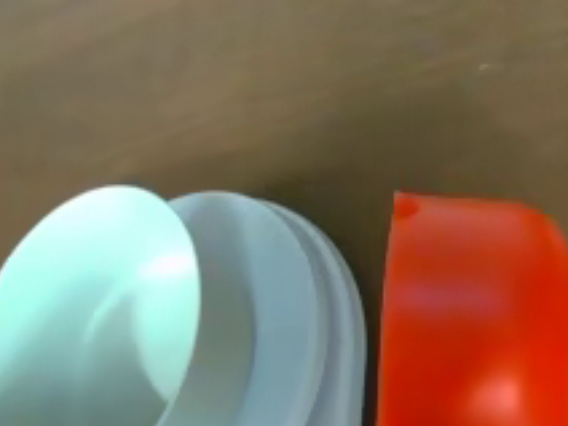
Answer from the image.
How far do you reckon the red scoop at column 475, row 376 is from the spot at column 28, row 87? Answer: 523 mm
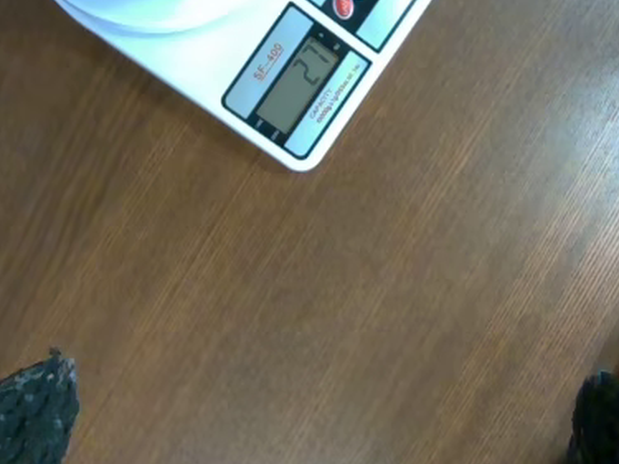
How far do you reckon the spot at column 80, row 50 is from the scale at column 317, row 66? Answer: 138 mm
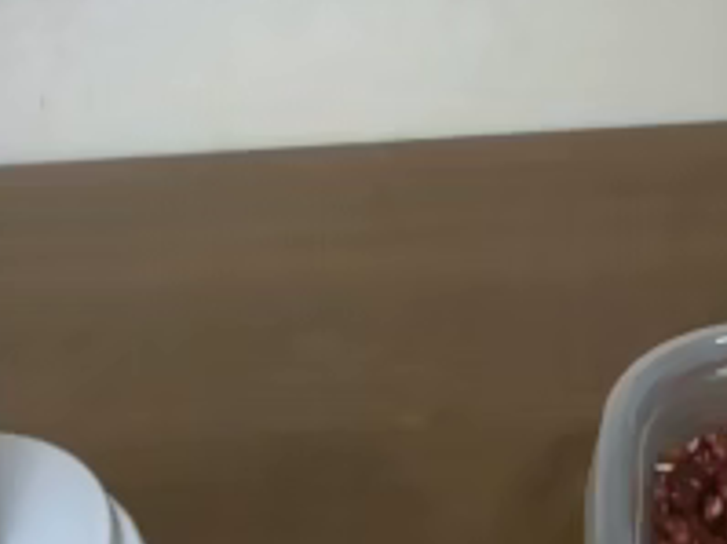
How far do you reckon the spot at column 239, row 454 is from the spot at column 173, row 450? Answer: 25 mm
